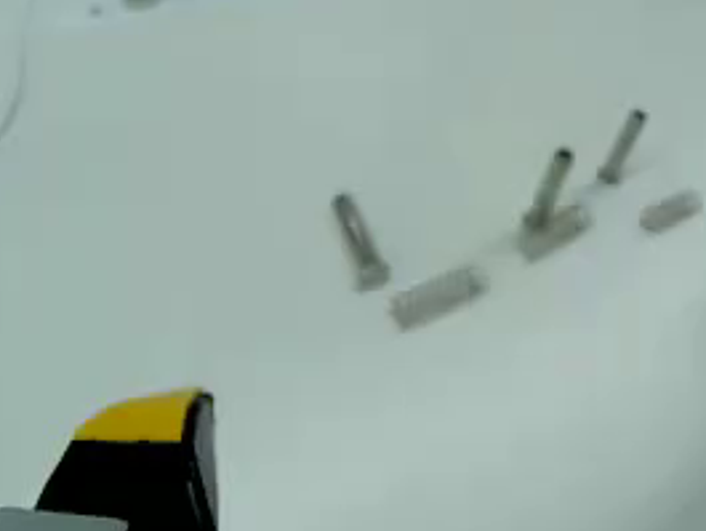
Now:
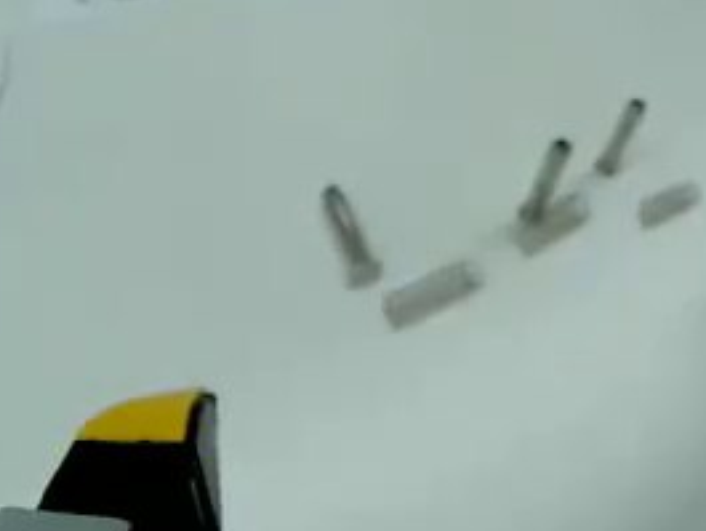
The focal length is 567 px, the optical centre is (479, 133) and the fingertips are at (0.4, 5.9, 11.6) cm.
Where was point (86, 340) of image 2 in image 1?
[97, 340]
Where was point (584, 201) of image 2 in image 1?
[587, 209]
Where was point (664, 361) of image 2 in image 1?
[666, 363]
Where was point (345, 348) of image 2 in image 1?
[349, 351]
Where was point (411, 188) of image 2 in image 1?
[418, 195]
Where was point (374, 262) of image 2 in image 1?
[382, 266]
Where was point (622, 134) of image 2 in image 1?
[623, 144]
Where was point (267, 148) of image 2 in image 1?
[277, 156]
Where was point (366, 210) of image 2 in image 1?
[375, 216]
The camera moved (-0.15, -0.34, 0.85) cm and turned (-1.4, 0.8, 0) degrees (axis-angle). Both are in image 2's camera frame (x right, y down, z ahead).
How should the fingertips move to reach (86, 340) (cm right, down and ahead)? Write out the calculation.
Match in image 1: (97, 340)
Lens distortion: too large to triangulate
Depth by eye ≈ 20.1 cm
Right of the camera ≈ -18.0 cm
Down from the camera ≈ 9.5 cm
Offset = (right, down, depth) - fingertips = (-18.0, 9.5, 20.1) - (0.4, 5.9, 11.6) = (-18.4, 3.6, 8.5) cm
Between the fingers? no
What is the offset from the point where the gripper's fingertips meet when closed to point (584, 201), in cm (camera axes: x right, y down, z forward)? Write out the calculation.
Match in image 1: (587, 209)
Lens distortion: small
Corrected for the turn = (587, 209) rotated by (1.4, -0.8, 0) degrees = (579, 195)
Parallax in y = 195 - 201 = -6 px, too small to triangulate
Depth by eye ≈ 35.4 cm
Right of the camera ≈ 6.7 cm
Down from the camera ≈ 4.3 cm
Offset = (right, down, depth) - fingertips = (6.7, 4.3, 35.4) - (0.4, 5.9, 11.6) = (6.3, -1.6, 23.8) cm
Between the fingers? no
